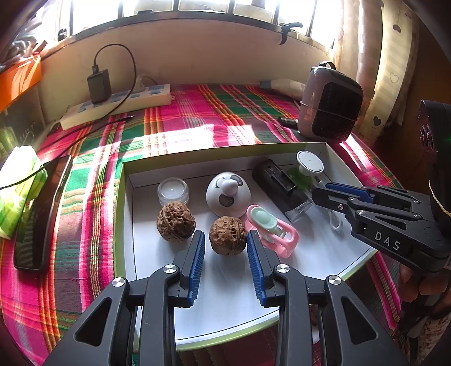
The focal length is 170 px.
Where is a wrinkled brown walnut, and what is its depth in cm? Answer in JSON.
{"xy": [228, 235], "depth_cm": 11.4}
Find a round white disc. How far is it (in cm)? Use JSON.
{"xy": [310, 162], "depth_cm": 17.0}
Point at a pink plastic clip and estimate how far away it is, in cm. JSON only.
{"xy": [274, 231], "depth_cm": 12.6}
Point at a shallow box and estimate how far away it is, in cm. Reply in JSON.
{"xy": [214, 160], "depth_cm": 16.7}
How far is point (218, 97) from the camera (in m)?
0.347
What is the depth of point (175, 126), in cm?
24.0
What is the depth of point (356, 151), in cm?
28.8
